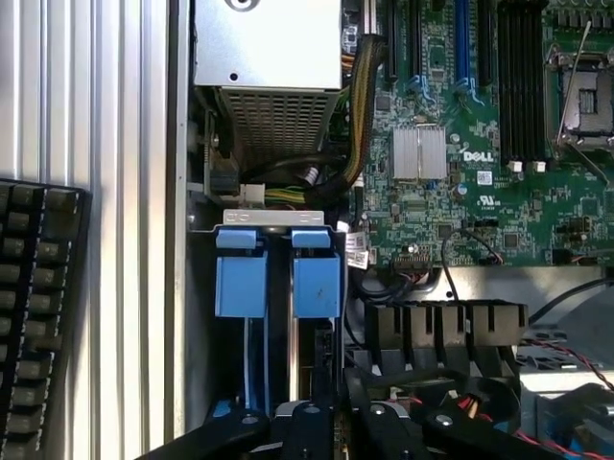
Q1. Out of the silver power supply at (x=270, y=47) and the black keyboard at (x=38, y=316), which is closer in?
A1. the silver power supply

Q2. Out of point (x=265, y=353) and the Dell motherboard at (x=480, y=144), which is closer in?
A2. point (x=265, y=353)

Q3. Out of point (x=312, y=56) and point (x=598, y=157), which is closer in?
A3. point (x=312, y=56)

Q4. Out of point (x=283, y=126) and point (x=297, y=368), which is closer in?
A4. point (x=297, y=368)

Q5. Say the depth of point (x=153, y=143). I need it in centimetres.
A5. 31.7 cm

Q6. What is the direct line distance between the Dell motherboard at (x=480, y=144) and the black keyboard at (x=38, y=316)? I need it in centimetres.
A6. 36.9 cm

Q7. How far off is point (x=507, y=133) from whoever took this picture? I need it in centimetres.
A7. 31.3 cm

Q8. So how far is the silver power supply at (x=270, y=47) from point (x=507, y=133)? I need it in centimetres.
A8. 24.1 cm

